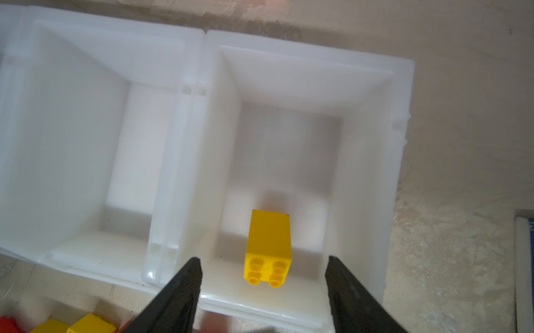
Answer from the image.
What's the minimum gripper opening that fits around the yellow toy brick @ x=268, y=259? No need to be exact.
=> 31 mm.
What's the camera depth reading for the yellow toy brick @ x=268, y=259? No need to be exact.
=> 128 mm.
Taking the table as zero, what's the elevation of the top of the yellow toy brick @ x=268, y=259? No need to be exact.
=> 54 mm.
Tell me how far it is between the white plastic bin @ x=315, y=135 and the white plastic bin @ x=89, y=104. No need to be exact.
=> 197 mm.
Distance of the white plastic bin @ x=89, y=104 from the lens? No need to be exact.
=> 159 mm.
